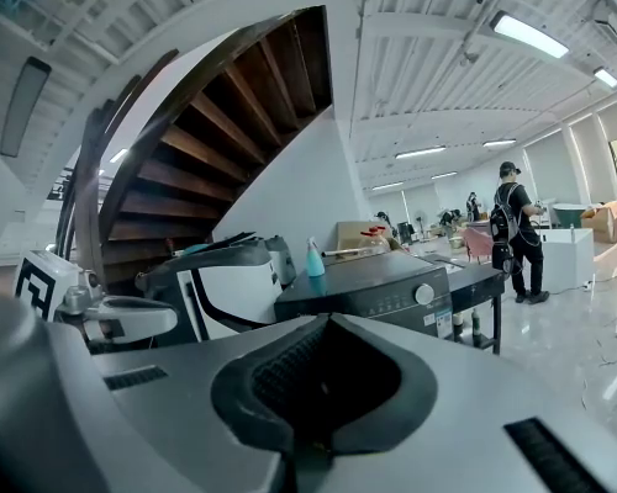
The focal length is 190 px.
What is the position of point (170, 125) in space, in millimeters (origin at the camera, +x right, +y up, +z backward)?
(-808, 660, -814)

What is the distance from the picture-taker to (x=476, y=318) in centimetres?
98.8

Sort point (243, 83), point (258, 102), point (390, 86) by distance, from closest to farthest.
point (243, 83) → point (258, 102) → point (390, 86)

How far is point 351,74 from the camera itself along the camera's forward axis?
48.00 inches

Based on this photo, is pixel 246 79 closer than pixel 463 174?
Yes

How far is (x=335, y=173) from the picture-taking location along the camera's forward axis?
1.95 meters

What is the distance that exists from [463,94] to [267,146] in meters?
2.98

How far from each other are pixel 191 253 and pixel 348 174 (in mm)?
1720

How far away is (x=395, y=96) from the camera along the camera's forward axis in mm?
1836

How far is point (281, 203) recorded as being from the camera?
2.00 m

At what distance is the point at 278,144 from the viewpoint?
183.7cm

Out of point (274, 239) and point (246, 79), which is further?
point (274, 239)

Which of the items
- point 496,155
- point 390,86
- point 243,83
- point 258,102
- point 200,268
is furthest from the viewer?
point 496,155

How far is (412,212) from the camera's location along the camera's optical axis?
15.870 feet

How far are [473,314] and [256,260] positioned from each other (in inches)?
58.10

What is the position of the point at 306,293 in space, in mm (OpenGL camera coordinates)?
(-7, -164, -642)

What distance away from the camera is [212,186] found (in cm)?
165.4

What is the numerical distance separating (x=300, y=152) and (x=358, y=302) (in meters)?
1.85

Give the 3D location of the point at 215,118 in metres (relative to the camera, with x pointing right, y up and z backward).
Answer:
(-0.663, 0.851, -1.047)

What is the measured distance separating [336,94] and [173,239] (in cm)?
217.1

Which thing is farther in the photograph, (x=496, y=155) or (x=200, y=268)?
(x=496, y=155)

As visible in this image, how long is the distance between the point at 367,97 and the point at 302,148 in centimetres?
112.5

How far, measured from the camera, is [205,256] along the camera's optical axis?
804 mm
